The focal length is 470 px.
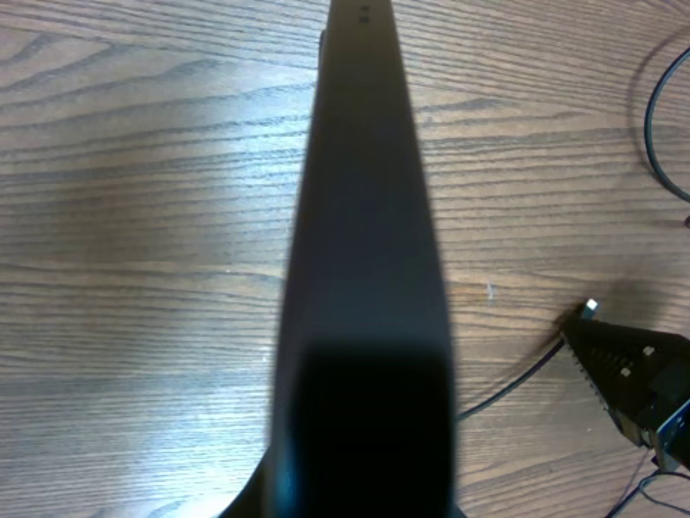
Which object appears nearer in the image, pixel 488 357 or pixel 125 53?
pixel 125 53

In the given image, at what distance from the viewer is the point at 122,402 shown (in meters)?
0.287

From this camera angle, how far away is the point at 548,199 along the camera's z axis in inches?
13.81

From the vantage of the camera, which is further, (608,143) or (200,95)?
(608,143)

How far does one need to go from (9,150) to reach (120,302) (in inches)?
3.97

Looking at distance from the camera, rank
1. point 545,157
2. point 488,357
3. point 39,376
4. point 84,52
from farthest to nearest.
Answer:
1. point 488,357
2. point 545,157
3. point 39,376
4. point 84,52

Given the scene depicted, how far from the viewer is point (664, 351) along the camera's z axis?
306 millimetres

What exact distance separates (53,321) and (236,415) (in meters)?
0.127

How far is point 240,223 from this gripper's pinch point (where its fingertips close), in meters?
0.209

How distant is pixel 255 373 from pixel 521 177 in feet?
0.762

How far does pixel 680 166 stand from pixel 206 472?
1.420 feet

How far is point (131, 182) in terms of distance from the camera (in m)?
0.264

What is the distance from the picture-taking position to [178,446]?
0.998 feet

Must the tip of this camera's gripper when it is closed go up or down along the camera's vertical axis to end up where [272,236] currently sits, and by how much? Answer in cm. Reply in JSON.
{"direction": "up", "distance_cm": 4.8}

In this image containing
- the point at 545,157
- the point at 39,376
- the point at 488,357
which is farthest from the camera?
the point at 488,357

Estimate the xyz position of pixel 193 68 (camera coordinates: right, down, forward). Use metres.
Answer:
(-0.086, -0.108, 0.262)

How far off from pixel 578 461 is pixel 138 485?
365 mm

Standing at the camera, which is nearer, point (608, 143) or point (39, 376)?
point (39, 376)

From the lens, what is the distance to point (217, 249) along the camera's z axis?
0.286 meters

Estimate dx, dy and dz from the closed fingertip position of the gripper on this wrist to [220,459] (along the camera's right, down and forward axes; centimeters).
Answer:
(-8.1, 10.3, 22.0)

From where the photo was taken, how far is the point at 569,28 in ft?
1.072

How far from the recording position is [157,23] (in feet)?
0.826

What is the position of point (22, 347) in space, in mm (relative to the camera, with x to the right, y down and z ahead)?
(-187, 51, 263)

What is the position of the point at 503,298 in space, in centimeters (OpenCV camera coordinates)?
(12.0, 3.0, 35.8)

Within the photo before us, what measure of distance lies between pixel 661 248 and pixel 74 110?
0.443 metres

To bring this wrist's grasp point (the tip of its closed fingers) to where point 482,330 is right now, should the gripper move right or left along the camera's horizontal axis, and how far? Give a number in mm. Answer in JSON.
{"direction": "right", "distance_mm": 108}

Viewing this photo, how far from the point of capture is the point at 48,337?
0.875 ft
